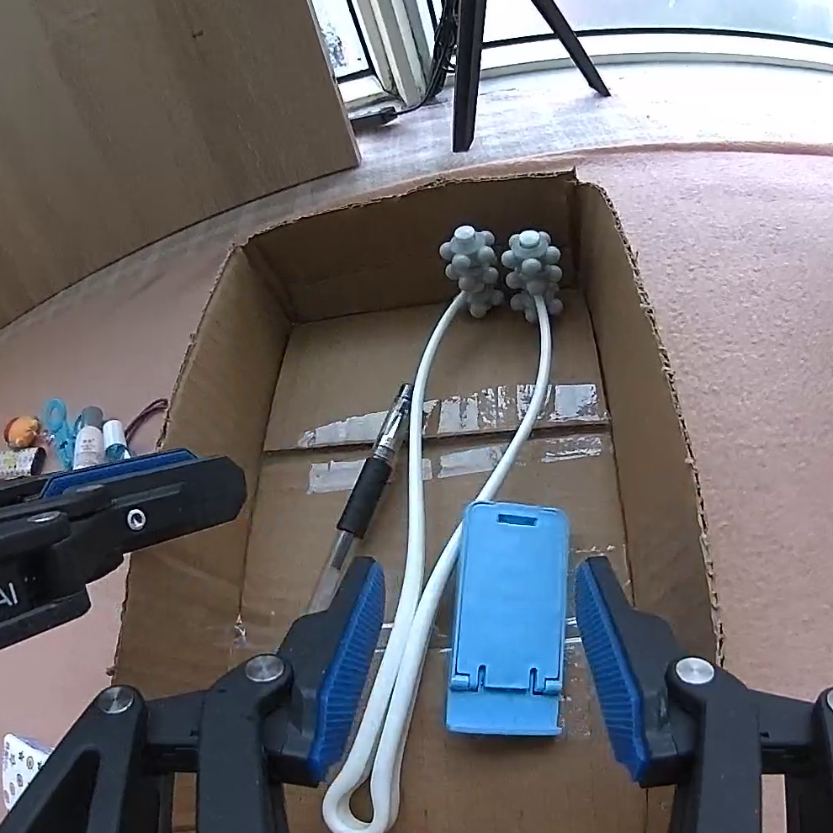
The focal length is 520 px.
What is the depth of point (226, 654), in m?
0.174
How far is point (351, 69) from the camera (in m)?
0.407
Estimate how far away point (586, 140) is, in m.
0.324
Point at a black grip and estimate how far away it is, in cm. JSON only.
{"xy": [365, 496], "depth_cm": 19.0}
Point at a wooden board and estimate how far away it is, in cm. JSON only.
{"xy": [108, 67], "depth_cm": 24.1}
